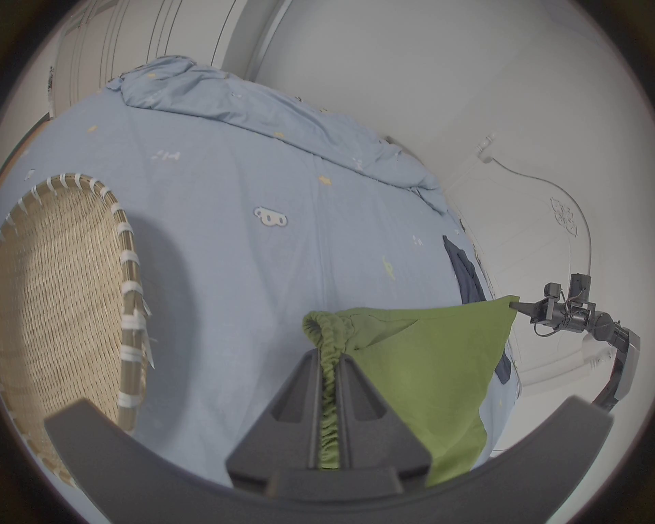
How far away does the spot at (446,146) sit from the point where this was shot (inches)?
About 45.0 inches
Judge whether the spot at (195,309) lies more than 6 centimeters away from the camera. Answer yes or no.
Yes
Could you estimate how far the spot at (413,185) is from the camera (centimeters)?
About 67.5 centimeters
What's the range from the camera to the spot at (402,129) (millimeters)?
About 1224 millimeters
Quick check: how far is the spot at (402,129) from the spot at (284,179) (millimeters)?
About 1515 millimeters
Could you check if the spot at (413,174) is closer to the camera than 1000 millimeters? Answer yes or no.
Yes
